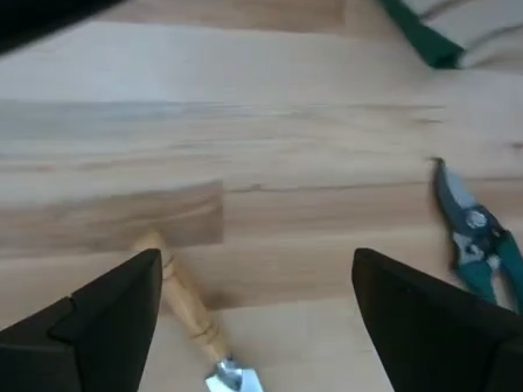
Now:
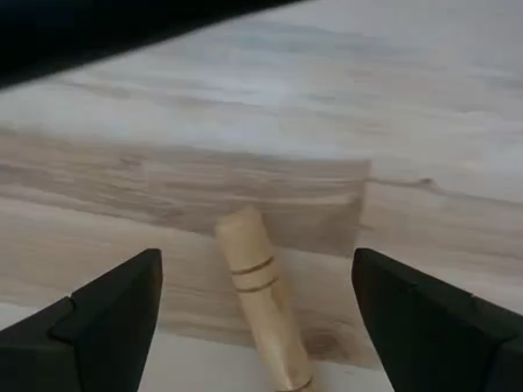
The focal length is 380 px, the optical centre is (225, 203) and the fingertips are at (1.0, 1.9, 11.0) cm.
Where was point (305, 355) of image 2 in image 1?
[204, 309]
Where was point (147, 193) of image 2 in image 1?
[77, 233]
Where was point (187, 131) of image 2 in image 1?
[95, 186]
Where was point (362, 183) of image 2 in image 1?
[219, 195]
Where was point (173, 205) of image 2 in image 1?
[97, 237]
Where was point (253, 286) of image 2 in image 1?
[167, 276]
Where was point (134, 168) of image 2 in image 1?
[63, 219]
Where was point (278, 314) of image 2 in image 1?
[183, 289]
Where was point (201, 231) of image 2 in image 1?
[122, 250]
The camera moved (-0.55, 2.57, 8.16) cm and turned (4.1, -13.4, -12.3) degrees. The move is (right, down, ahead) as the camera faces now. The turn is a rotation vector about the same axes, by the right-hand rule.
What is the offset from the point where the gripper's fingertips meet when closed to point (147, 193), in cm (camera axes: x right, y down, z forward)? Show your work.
In image 1: (77, 233)
Lens distortion: small
Corrected for the turn = (77, 233) rotated by (-4.1, 13.4, 12.3) degrees = (166, 236)
Shift in y = 236 - 193 = 43 px
Pixels from centre = 236 - 203 = 33 px
Depth = (focal length * move down - pixels from centre * move ahead) / shift = (380 * 2.57 - 33 * 8.16) / 43 = (976.6 - 269.28) / 43 = 707.32 / 43 = 16.4 cm
Right of the camera = (x - centre x) * depth / focal length = (147 - 225) * 16.4 / 380 = -3.4 cm
Down from the camera = (y - centre y) * depth / focal length = (193 - 203) * 16.4 / 380 = -0.4 cm
Offset = (right, down, depth) - fingertips = (-3.4, -0.4, 16.4) - (1.0, 1.9, 11.0) = (-4.4, -2.3, 5.4) cm
Between the fingers? no
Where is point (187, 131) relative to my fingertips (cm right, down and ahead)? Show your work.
In image 1: (95, 186)
Lens distortion: small
Corrected for the turn = (95, 186) rotated by (-4.1, 13.4, 12.3) degrees = (191, 197)
Shift in y = 197 - 131 = 66 px
Pixels from centre = 197 - 203 = -6 px
Depth = (focal length * move down - pixels from centre * move ahead) / shift = (380 * 2.57 - (-6) * 8.16) / 66 = (976.6 - (-48.96)) / 66 = 1025.56 / 66 = 15.5 cm
Right of the camera = (x - centre x) * depth / focal length = (187 - 225) * 15.5 / 380 = -1.6 cm
Down from the camera = (y - centre y) * depth / focal length = (131 - 203) * 15.5 / 380 = -2.9 cm
Offset = (right, down, depth) - fingertips = (-1.6, -2.9, 15.5) - (1.0, 1.9, 11.0) = (-2.6, -4.8, 4.5) cm
Between the fingers? no
